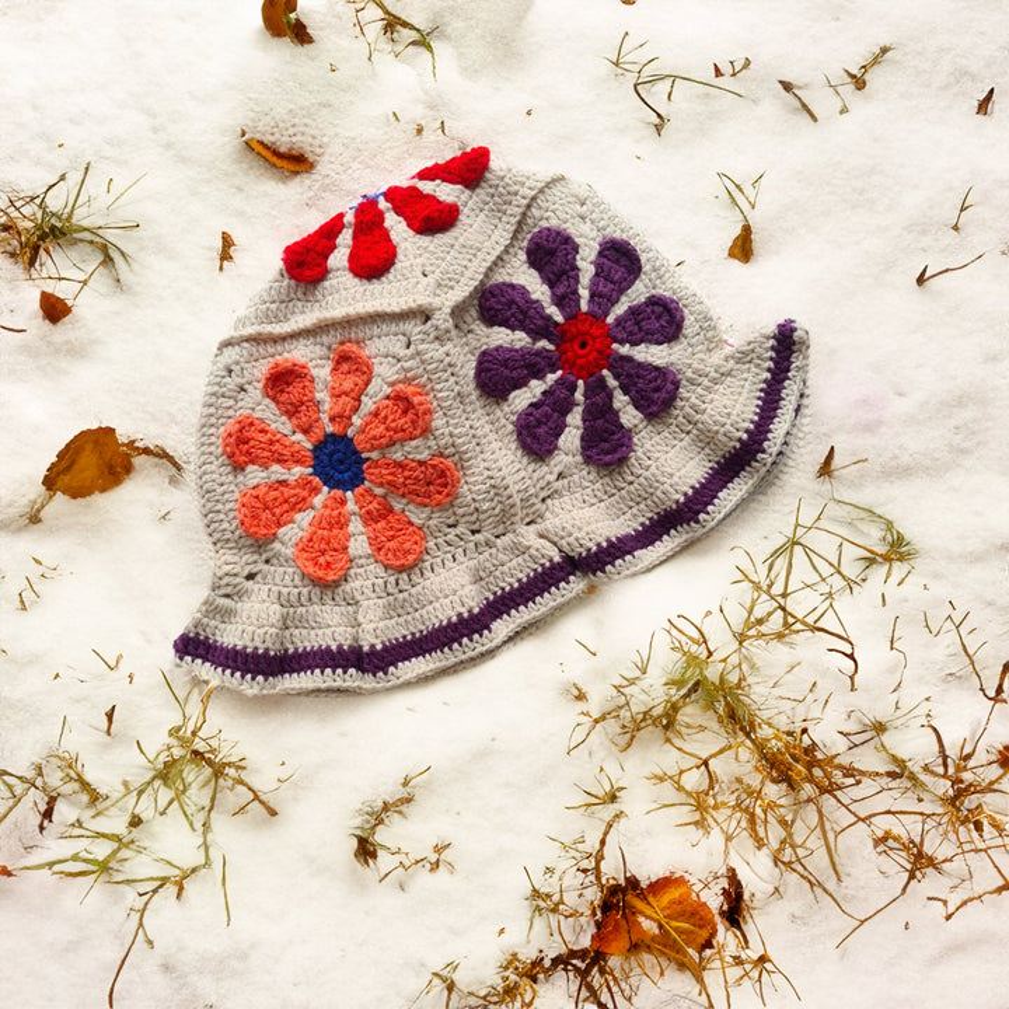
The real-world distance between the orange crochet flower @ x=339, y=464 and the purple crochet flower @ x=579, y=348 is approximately 12.6 cm.
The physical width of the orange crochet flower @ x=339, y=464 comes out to 11.3 cm.
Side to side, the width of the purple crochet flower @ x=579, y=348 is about 11.0 cm.
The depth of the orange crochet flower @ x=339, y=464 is 65.8 cm.
